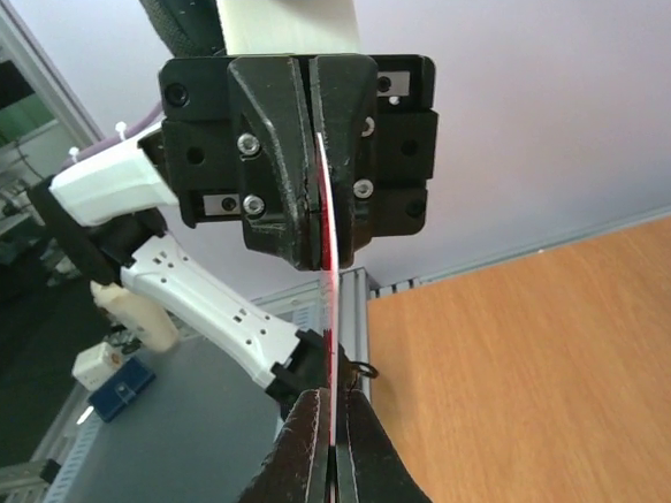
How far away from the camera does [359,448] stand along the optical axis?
0.068m

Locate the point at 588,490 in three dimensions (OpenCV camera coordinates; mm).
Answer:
(231, 219, 411)

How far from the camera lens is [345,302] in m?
0.753

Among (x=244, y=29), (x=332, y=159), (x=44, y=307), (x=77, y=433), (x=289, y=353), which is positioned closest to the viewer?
(x=332, y=159)

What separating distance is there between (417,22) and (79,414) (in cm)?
82.3

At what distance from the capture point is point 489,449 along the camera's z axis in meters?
0.474

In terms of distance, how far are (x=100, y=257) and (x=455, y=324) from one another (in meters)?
0.450

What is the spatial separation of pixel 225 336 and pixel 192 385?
0.325m

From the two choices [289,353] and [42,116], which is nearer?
[289,353]

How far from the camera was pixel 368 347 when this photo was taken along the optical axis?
658 millimetres

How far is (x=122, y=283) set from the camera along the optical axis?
457 millimetres

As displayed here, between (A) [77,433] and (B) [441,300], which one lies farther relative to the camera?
(A) [77,433]

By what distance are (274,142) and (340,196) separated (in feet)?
0.095

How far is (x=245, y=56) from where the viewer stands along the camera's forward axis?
0.143 meters

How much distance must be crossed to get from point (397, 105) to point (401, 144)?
0.015m

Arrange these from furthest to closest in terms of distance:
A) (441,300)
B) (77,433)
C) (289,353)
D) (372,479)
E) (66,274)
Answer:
1. (66,274)
2. (77,433)
3. (441,300)
4. (289,353)
5. (372,479)

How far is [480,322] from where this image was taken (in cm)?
61.5

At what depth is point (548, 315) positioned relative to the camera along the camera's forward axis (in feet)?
1.905

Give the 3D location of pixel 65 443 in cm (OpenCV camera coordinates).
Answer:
(-44.7, 31.8, 73.3)

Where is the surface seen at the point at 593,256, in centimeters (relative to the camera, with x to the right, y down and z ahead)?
(35.8, 0.6, 62.9)

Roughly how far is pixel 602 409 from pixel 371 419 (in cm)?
48.9

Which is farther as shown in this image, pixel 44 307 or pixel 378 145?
pixel 44 307

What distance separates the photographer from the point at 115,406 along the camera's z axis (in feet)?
2.425
